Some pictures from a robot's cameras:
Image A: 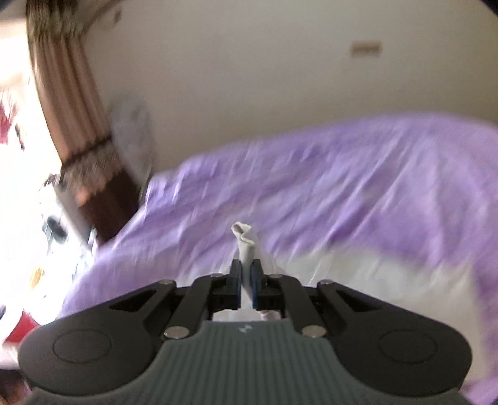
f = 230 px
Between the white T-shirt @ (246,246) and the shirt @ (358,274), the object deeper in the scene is the shirt.
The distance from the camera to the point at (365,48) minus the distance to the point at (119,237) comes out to 65.6 centimetres.
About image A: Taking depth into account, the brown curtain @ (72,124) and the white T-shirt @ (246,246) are 173.5 centimetres apart.
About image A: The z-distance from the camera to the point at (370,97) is 144.1 centimetres.
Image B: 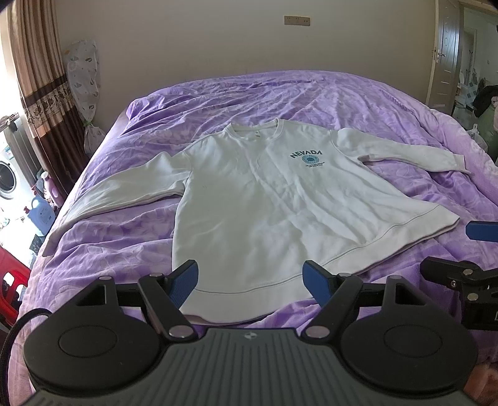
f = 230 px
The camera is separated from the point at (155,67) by 168.9 centimetres.
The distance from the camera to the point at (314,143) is 68.2 centimetres.
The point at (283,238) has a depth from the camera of 38.9 centimetres.
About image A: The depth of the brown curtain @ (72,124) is 120.9 centimetres.
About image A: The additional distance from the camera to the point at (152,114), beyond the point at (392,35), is 66.1 centimetres.
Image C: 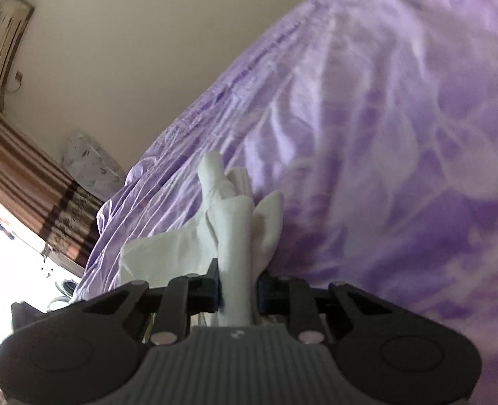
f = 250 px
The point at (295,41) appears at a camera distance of 50.3 centimetres.
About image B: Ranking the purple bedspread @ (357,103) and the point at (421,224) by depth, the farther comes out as the purple bedspread @ (357,103).
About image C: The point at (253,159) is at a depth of 30.5 centimetres.
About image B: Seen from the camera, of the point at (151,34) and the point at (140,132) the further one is the point at (151,34).
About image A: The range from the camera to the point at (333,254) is 36.7 centimetres.
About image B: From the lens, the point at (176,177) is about 55.7 centimetres away.
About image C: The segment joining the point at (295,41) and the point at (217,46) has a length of 114.7 centimetres.
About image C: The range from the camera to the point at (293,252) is 17.9 centimetres.
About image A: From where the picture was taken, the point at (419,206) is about 38.0 centimetres away.
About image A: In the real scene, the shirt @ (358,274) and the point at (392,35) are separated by 186.6 centimetres, point to point.
